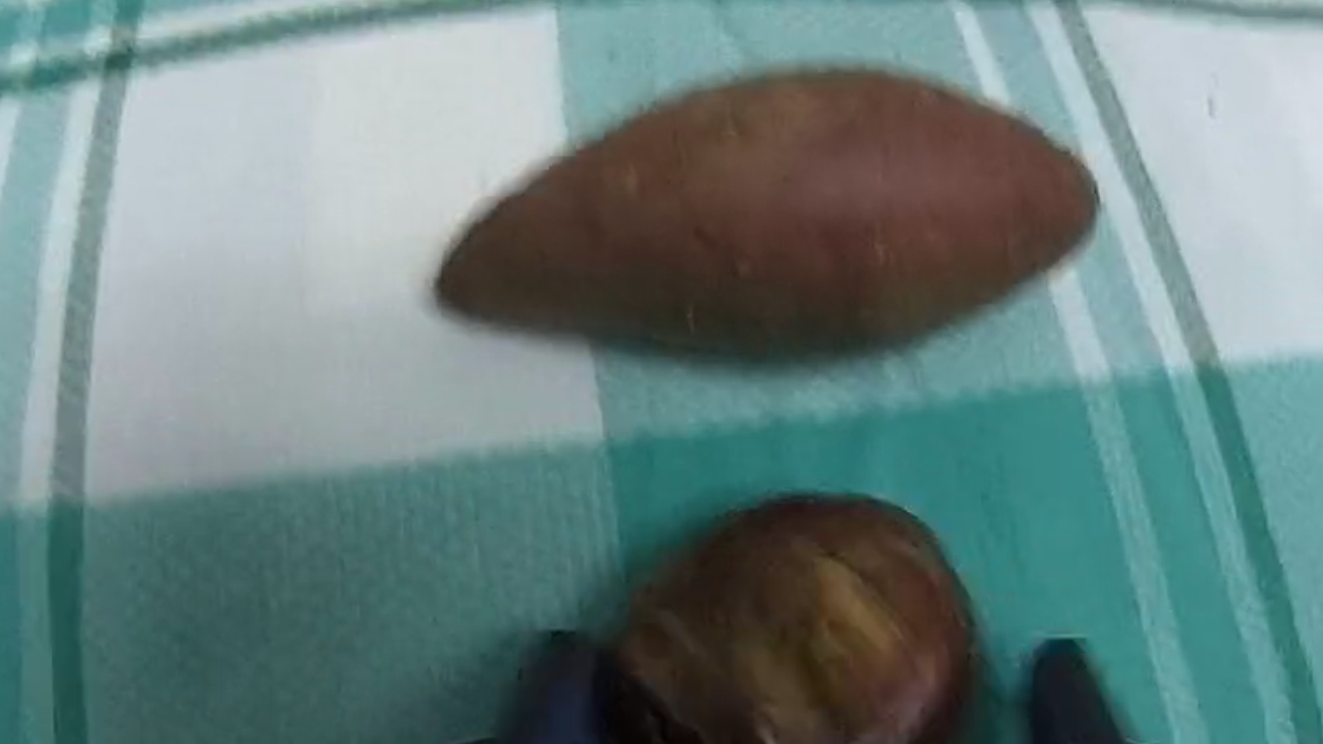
Of two statements, 'the green-and-white checked cloth at pixel (281, 459) is left of the centre' and 'the green-and-white checked cloth at pixel (281, 459) is right of the centre', which is false, the first or the second?

The second

Nudging the green-and-white checked cloth at pixel (281, 459) so it sits nearer the image's vertical centre line means moving it which way, right or left?

Right

